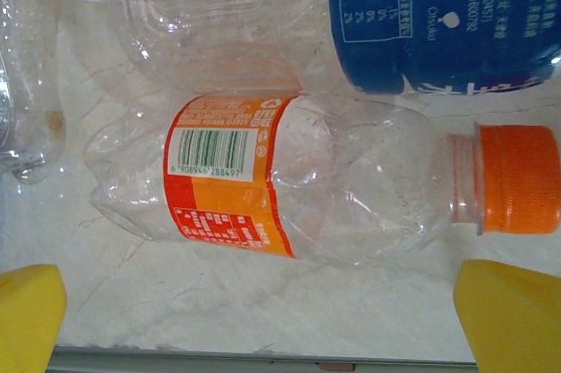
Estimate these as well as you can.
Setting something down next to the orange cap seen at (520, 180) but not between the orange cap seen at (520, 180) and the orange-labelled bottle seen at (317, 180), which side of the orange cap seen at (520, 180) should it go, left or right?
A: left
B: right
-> B: right
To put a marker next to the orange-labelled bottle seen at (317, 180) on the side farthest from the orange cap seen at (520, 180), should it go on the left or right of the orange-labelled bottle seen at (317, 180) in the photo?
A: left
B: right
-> A: left
